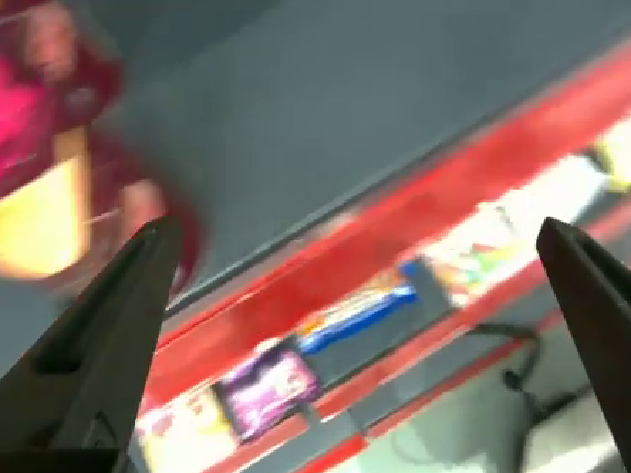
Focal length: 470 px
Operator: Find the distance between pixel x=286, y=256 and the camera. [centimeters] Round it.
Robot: 22 cm
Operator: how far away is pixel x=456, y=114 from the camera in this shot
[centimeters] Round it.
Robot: 23 cm
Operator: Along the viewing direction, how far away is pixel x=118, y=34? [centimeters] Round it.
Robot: 31 cm
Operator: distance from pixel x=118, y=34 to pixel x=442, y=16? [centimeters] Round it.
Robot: 20 cm
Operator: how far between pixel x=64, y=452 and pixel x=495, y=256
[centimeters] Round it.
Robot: 60 cm
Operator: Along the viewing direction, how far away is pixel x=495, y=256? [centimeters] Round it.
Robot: 60 cm
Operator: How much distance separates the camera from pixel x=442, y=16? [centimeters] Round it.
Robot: 26 cm
